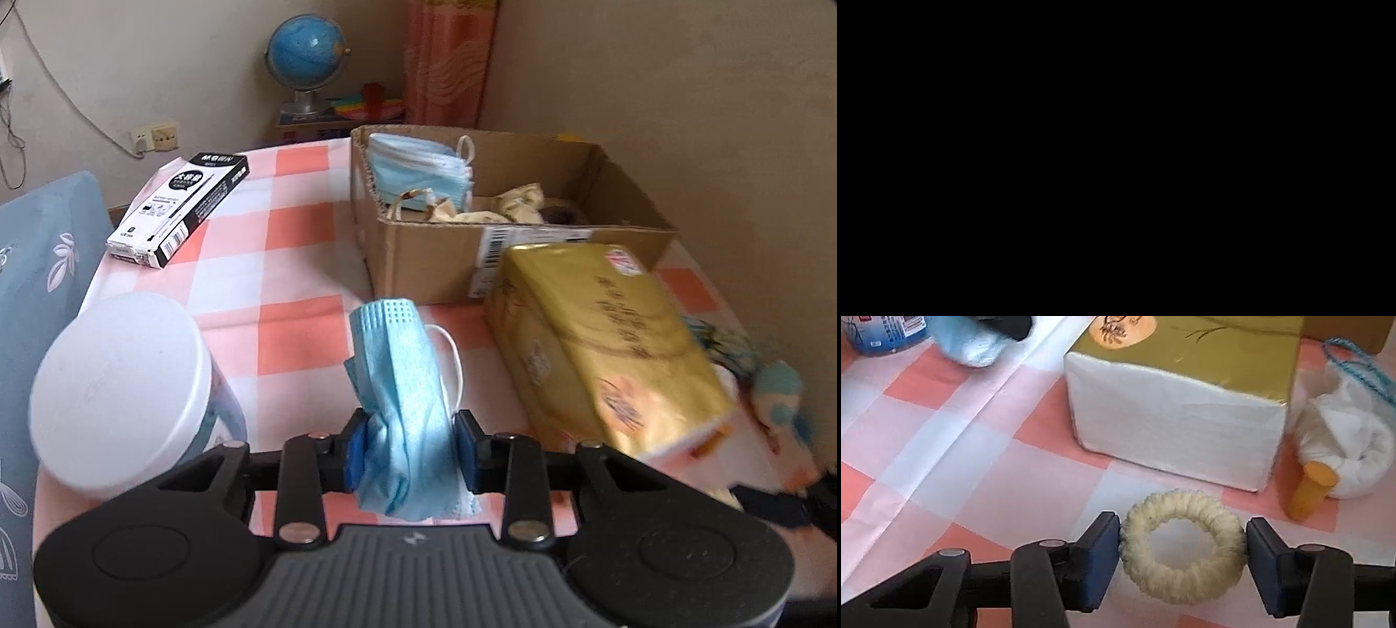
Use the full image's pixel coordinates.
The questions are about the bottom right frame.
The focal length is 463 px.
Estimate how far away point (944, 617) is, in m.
0.06
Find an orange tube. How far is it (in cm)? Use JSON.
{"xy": [1308, 492], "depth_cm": 18.8}
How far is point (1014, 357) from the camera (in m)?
0.28
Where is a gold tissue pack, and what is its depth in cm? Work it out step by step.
Pixel: (1188, 364)
Endpoints: (1085, 332), (1293, 383)
Size in pixels = √((1293 - 1085)² + (383 - 332)²) = 214 px
Real size ≈ 9.1 cm
Distance = focal length · real size / size in pixels = 463 · 9.1 / 214 = 19.7 cm
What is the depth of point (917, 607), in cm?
7.1
